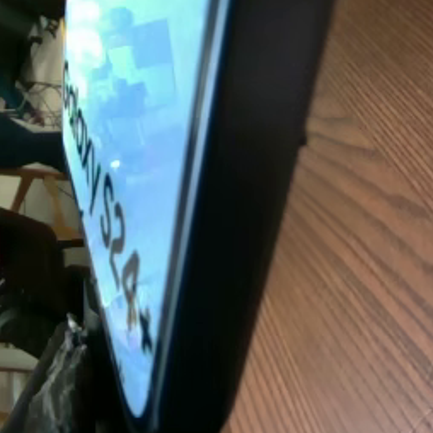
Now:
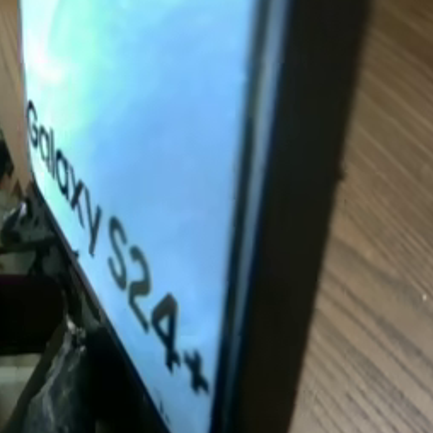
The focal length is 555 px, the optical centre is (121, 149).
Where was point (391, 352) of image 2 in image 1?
out of view
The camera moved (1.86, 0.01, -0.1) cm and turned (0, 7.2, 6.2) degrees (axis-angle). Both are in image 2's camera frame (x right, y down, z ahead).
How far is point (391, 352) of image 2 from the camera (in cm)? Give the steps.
In image 1: out of view, so can't triangulate
Depth by eye ≈ 25.4 cm
